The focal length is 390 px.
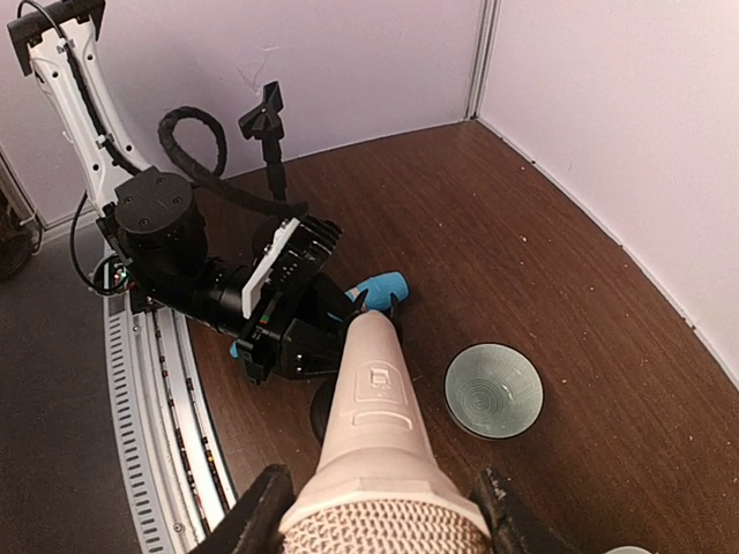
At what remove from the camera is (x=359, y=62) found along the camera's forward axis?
69.8cm

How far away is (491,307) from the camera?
524 millimetres

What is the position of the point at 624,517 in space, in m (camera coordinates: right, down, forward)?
(0.293, 0.287, 0.334)

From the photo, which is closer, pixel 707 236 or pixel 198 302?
pixel 198 302

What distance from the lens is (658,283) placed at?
1.883 feet

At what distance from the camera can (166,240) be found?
228 mm

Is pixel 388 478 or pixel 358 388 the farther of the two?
pixel 358 388

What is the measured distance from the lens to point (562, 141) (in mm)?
692

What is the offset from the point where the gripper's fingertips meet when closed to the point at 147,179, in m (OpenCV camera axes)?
(-0.163, -0.122, 0.149)

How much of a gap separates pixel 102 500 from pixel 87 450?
0.223ft

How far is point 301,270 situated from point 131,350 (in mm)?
376

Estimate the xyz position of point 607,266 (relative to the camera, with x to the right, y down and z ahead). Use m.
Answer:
(0.394, -0.014, 0.584)

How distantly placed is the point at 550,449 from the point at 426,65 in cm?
76.2

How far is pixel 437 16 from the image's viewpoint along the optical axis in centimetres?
68.4

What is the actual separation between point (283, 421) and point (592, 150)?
68.5 cm

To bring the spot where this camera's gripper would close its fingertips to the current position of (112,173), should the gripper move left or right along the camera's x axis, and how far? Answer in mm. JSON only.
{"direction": "left", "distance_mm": 225}

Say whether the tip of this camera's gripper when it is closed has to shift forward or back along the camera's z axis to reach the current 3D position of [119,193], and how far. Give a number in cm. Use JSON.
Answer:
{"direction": "forward", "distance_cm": 13.9}

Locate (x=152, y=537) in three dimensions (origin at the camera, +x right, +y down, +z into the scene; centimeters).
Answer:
(-23.9, 28.3, 30.7)

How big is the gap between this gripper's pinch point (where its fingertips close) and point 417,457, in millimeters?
16

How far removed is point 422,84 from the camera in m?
0.800

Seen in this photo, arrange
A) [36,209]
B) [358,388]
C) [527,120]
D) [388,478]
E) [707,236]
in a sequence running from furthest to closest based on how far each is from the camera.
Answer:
[527,120]
[36,209]
[707,236]
[358,388]
[388,478]

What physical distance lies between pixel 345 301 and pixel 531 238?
0.429 m

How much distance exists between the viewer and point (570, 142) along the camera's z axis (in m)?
0.676

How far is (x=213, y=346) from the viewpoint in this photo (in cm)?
46.8

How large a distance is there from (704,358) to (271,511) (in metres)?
0.691

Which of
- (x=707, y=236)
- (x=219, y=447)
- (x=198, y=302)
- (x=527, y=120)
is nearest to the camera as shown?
(x=198, y=302)

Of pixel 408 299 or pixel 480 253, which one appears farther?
pixel 480 253
